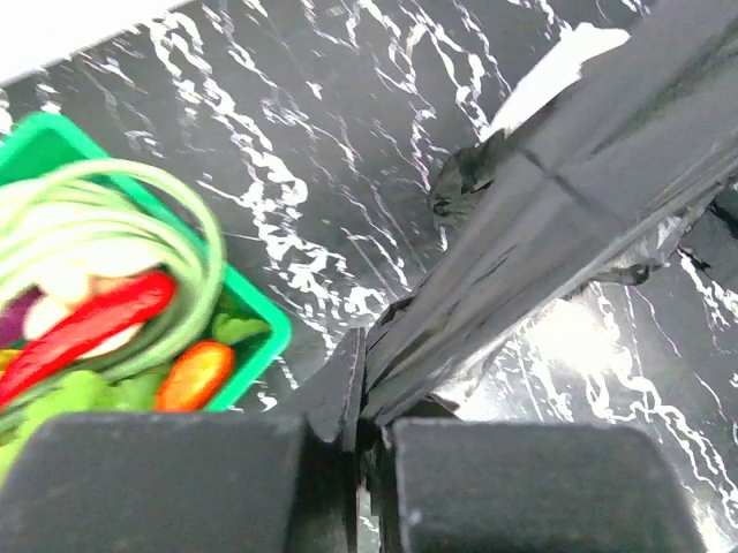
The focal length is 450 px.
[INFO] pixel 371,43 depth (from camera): 428 mm.
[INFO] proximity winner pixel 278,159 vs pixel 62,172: Pixel 62,172.
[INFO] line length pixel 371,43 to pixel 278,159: 147 mm.
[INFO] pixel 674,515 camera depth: 29 mm.
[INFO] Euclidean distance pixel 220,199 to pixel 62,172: 125 mm.
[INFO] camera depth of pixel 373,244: 407 mm.
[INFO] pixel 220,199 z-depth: 394 mm.
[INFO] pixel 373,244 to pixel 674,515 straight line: 381 mm.
